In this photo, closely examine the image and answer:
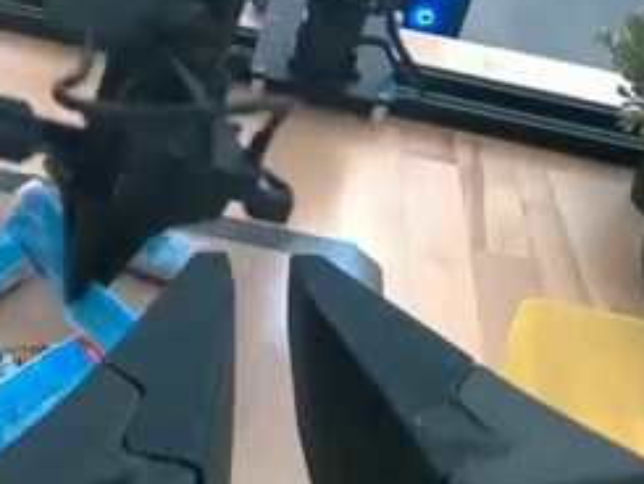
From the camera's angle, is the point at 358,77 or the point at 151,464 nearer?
the point at 151,464

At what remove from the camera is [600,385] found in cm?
52.7

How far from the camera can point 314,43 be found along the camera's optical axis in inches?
28.80

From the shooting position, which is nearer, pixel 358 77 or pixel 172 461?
pixel 172 461

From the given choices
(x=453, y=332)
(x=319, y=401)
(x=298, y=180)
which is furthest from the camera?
(x=298, y=180)

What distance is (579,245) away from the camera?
68.6cm

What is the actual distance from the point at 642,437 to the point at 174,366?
0.515 m

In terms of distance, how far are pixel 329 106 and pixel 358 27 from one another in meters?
0.078

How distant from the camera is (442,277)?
0.613m

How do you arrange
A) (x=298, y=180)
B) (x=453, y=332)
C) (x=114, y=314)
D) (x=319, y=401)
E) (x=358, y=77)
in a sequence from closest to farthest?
1. (x=319, y=401)
2. (x=114, y=314)
3. (x=453, y=332)
4. (x=298, y=180)
5. (x=358, y=77)

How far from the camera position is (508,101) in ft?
2.696

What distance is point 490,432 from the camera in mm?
66

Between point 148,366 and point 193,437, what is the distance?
1.2cm

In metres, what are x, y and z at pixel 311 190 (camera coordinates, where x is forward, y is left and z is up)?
(0.657, 0.011, 0.041)

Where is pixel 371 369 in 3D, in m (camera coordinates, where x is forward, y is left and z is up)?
(0.077, -0.004, -0.011)

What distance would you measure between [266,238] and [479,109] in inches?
11.67

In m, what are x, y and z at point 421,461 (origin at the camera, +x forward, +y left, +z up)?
(0.067, -0.007, -0.016)

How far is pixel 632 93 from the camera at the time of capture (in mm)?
678

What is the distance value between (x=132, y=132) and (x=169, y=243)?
0.156 metres

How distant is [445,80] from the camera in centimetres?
81.8

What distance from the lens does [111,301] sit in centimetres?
44.7

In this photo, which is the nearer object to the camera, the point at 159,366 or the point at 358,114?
the point at 159,366

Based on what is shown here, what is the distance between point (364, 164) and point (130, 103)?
32.9cm
